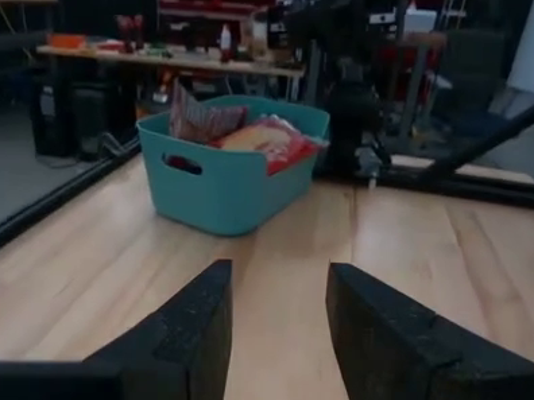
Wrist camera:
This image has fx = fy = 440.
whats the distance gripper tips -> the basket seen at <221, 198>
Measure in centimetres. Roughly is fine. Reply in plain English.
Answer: 40 cm away.
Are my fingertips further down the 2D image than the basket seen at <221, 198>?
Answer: Yes.
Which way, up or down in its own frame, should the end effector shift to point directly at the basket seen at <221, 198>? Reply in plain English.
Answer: Move down.
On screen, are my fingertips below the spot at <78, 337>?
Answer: No.
